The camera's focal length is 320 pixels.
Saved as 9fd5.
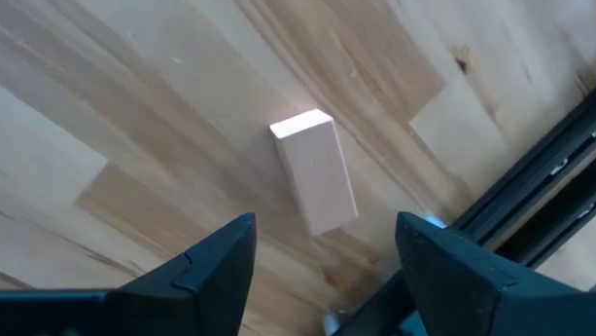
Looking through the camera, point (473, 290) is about 0.065 meters away.
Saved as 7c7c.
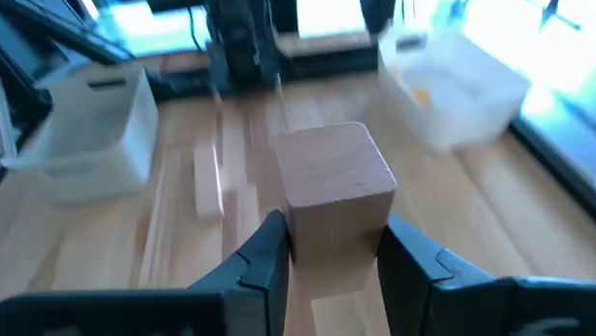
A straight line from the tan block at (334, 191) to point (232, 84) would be 0.500 meters long.
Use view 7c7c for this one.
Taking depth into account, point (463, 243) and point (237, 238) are 0.248 meters apart.
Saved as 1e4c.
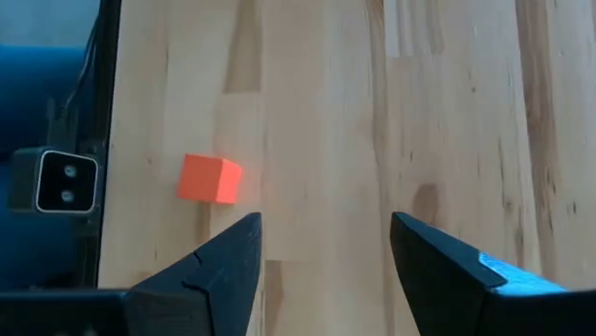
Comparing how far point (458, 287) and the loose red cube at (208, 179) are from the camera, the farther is the loose red cube at (208, 179).
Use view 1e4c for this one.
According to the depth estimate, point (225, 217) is 0.233 meters from the camera.
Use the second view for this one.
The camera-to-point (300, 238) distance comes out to 0.088 meters.
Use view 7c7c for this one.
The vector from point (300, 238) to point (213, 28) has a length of 0.471 meters.
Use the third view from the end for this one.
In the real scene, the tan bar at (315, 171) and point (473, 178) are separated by 0.123 meters, point to point.
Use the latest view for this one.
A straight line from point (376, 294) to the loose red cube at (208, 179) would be 0.133 meters long.
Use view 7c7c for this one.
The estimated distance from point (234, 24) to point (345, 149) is 0.449 meters.
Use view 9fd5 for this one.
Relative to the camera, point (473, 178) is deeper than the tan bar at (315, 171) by 0.038 meters.
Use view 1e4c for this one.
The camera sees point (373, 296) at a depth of 0.205 meters.
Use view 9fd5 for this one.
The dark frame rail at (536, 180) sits 0.208 meters from the camera.
